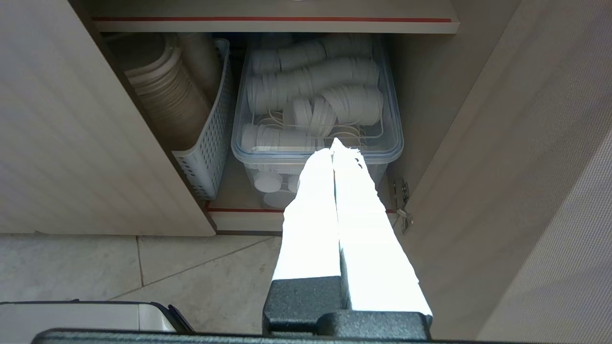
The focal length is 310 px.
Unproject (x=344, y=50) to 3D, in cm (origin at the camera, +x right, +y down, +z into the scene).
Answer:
(8.7, -28.4, 70.0)

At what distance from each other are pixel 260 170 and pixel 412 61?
346 mm

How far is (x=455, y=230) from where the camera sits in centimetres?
41.9

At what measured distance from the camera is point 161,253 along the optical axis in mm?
753

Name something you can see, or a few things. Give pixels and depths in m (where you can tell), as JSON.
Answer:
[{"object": "clear plastic box", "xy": [280, 155]}, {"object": "door hinge", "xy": [401, 200], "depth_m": 0.622}, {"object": "white perforated basket", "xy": [206, 157], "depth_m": 0.636}]

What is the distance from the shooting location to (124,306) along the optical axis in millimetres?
438

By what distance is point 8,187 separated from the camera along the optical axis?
1.757 feet

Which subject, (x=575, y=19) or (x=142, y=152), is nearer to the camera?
(x=575, y=19)

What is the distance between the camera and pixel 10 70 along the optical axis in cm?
32.5

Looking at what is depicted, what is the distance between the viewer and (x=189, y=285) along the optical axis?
2.335 feet

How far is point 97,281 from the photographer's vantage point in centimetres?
71.7

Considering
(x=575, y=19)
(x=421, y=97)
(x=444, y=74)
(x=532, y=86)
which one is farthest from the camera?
(x=421, y=97)

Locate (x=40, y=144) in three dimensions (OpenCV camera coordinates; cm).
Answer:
(-37.9, -4.3, 43.2)

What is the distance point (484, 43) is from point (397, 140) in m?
0.217

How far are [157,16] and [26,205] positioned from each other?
0.484 meters

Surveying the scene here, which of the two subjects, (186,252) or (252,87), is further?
(186,252)

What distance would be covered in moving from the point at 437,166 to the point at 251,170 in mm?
341

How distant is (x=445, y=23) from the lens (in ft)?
1.296
